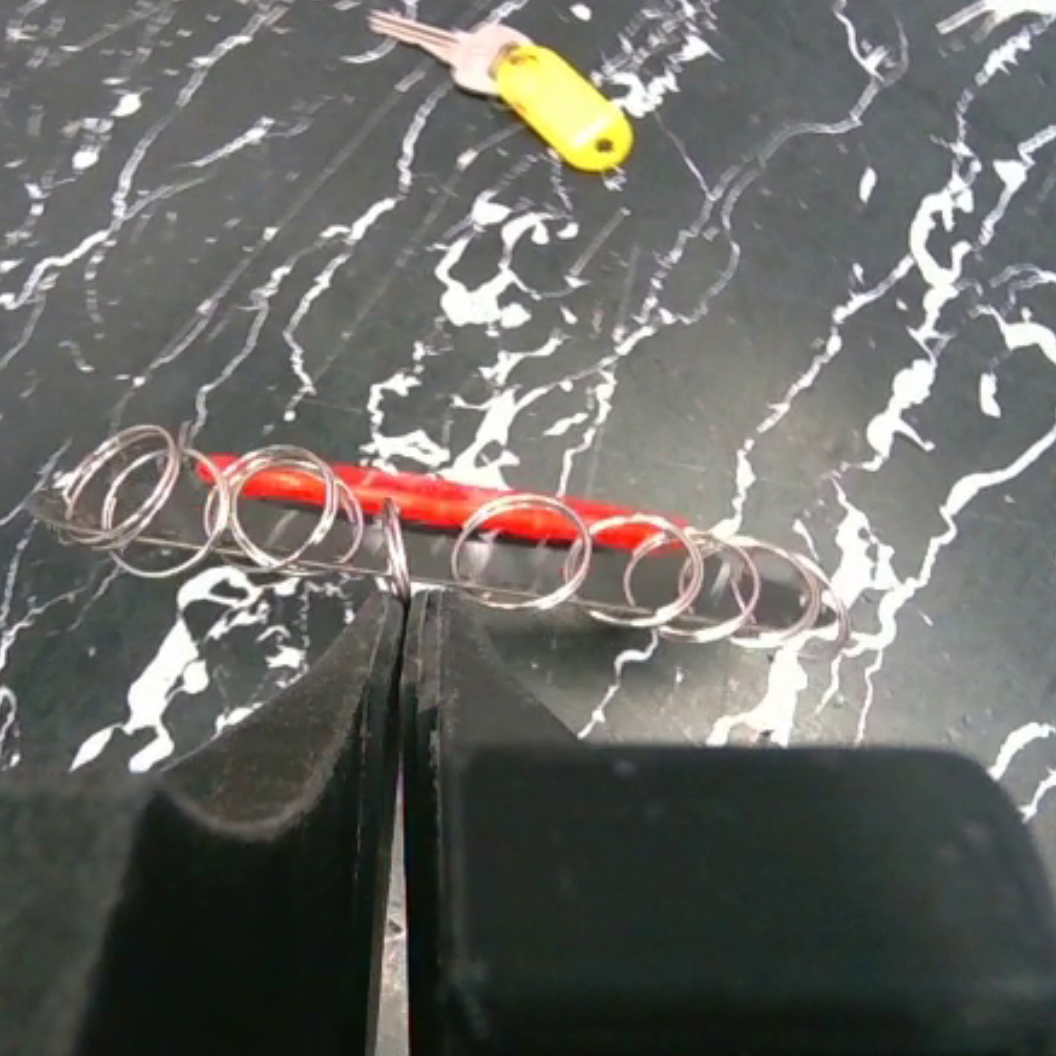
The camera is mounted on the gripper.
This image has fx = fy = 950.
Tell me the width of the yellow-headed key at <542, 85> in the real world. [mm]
That'd be about 21 millimeters.
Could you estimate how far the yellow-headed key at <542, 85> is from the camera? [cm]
About 28.2 centimeters.
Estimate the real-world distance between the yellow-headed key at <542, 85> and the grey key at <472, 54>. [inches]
Just about 1.0 inches.
